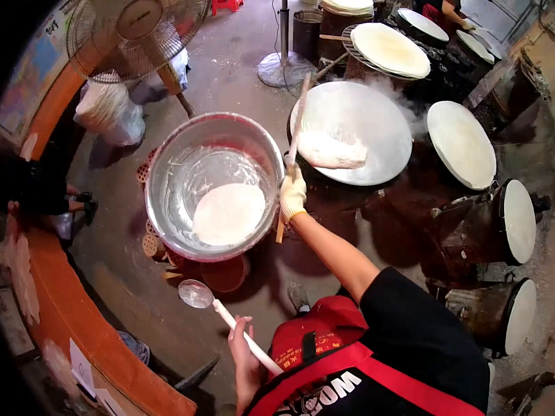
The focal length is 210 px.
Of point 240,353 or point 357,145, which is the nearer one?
point 240,353

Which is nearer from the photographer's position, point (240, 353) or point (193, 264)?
point (240, 353)

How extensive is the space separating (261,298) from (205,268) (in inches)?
16.62

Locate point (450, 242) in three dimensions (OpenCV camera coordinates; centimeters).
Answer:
(88.8, 17.8, 83.1)

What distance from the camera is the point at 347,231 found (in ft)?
4.310

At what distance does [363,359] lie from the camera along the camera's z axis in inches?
8.45

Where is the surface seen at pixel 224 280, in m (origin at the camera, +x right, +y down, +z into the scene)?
(-0.280, 0.366, 1.036)

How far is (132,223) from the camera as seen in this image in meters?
1.361

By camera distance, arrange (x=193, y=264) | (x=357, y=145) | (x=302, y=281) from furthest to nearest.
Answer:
1. (x=302, y=281)
2. (x=193, y=264)
3. (x=357, y=145)

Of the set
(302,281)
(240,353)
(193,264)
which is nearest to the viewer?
(240,353)

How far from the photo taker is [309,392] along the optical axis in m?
0.205

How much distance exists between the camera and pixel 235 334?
1.261 feet

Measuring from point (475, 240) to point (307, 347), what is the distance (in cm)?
92.0

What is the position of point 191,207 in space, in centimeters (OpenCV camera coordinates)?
(-34.6, -0.5, 81.3)

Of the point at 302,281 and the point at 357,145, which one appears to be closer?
the point at 357,145

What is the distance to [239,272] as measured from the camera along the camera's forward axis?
1.047 metres

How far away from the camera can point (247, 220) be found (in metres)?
0.789

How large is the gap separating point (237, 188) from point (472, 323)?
49.57 inches

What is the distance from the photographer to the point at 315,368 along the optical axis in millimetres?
239

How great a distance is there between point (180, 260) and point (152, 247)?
0.468 ft

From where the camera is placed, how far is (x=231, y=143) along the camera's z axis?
83.8 centimetres

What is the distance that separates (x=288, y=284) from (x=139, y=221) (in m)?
1.145

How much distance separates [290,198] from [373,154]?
276mm
